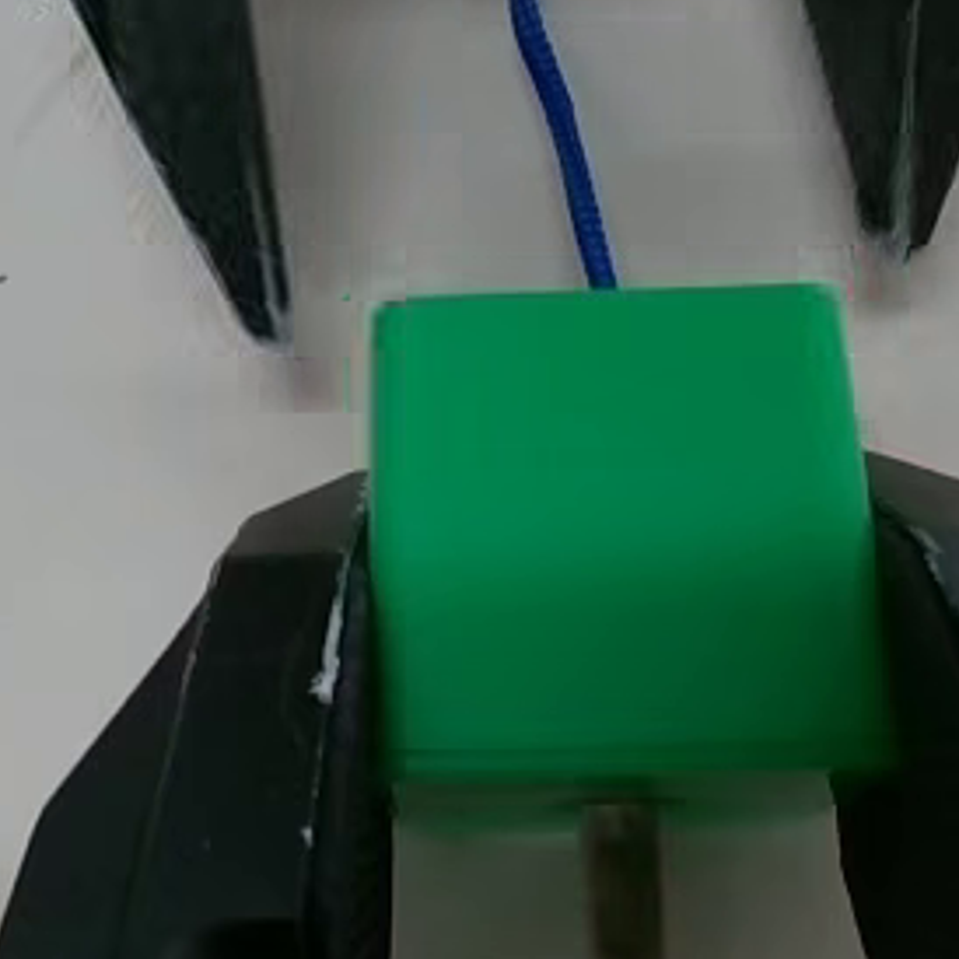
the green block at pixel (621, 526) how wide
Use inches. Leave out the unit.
1.1
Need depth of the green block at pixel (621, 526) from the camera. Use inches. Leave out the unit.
3.0
